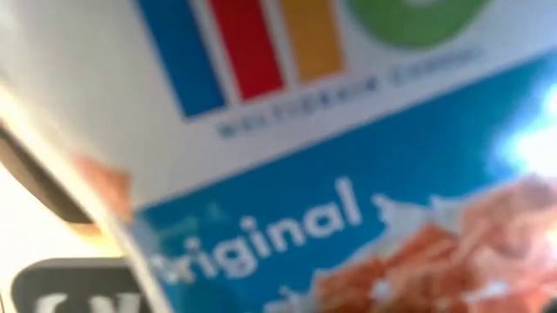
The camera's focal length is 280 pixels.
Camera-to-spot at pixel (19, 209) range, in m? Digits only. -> 0.300
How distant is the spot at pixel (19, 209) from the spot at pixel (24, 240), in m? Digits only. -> 0.047
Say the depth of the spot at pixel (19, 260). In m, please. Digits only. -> 0.258
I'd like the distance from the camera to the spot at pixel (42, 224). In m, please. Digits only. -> 0.286
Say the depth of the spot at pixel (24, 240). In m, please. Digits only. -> 0.274
